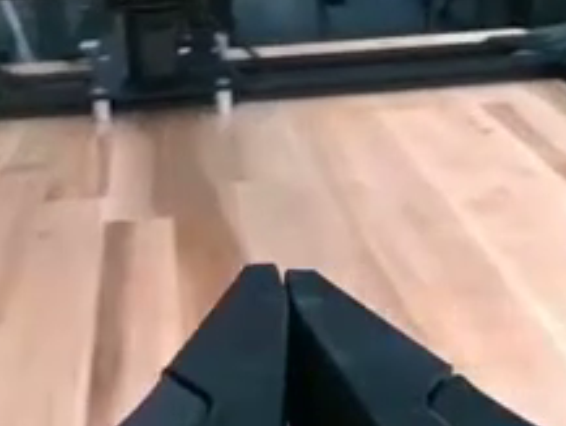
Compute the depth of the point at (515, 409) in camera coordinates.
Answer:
37.1 centimeters
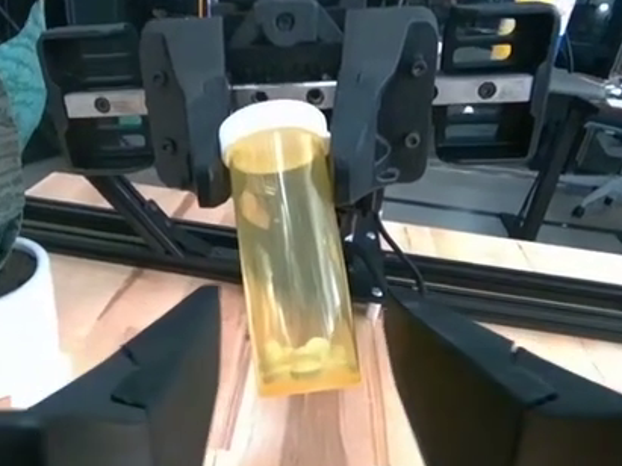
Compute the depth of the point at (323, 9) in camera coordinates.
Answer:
17.9 centimeters
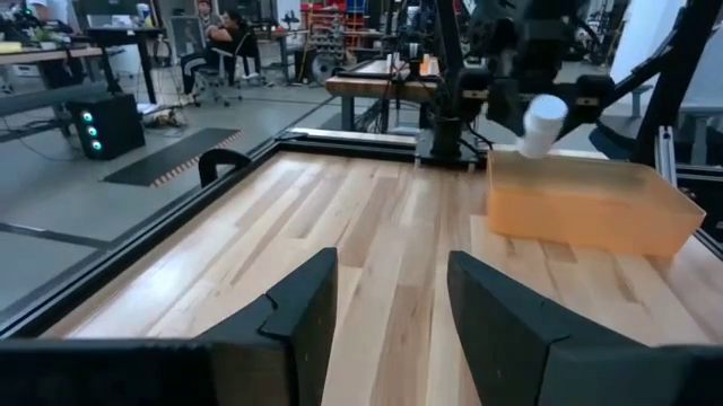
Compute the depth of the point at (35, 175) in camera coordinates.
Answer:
280.2 centimeters
